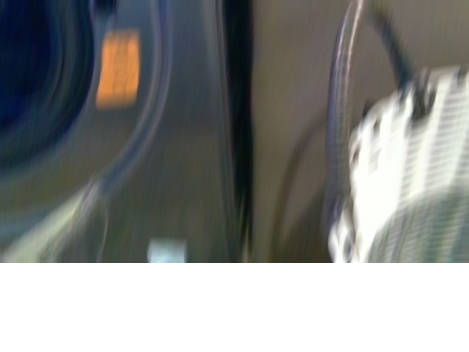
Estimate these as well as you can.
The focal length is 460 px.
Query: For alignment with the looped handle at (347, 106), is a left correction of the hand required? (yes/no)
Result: no
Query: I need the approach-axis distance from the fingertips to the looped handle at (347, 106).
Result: 10.7 cm
